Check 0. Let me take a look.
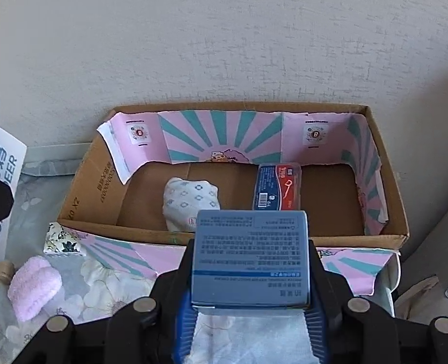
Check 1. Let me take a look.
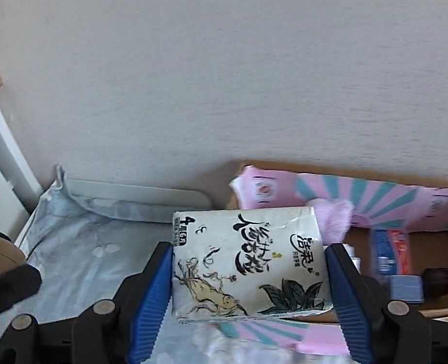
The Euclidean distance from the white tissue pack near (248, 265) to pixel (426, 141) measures 11 inches.
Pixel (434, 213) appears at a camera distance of 12 inches.
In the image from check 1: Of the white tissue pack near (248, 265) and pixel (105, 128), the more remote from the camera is pixel (105, 128).
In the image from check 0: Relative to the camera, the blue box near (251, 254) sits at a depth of 4 inches.
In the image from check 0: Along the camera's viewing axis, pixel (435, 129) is 12 inches out.
